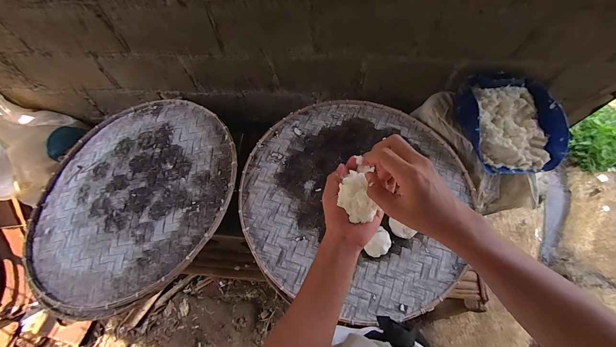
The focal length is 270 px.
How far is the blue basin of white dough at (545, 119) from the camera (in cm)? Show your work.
Edges: (455, 120), (567, 120)
Physical size ~ 37.2 cm
Apparent size = 567 - 455 = 112 px
Distance = focal length * physical size / apparent size = 270 * 37.2 / 112 = 89.7 cm
